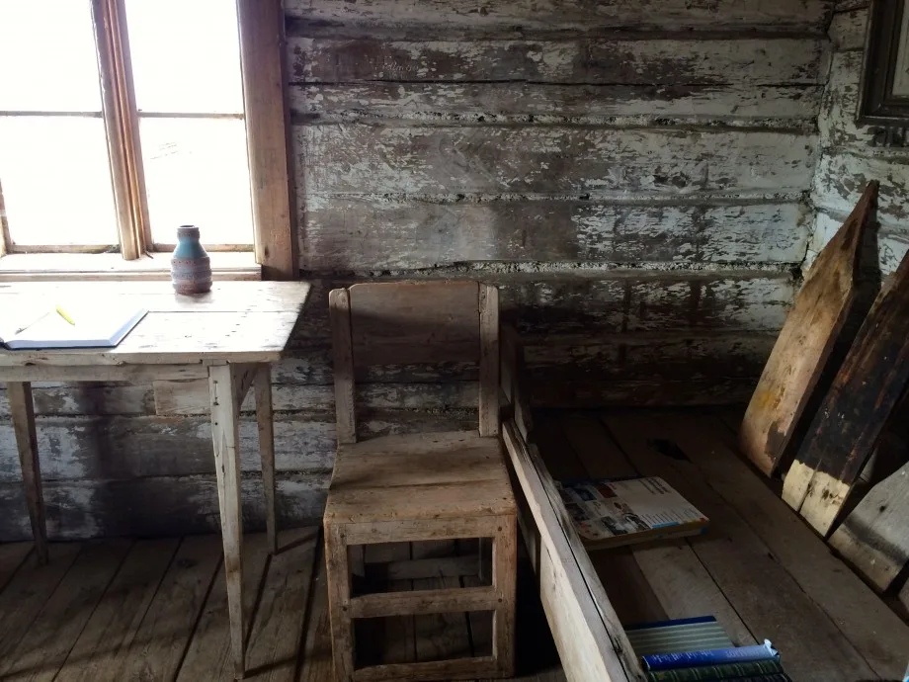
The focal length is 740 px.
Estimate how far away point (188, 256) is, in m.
2.033
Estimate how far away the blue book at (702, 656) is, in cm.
132.2
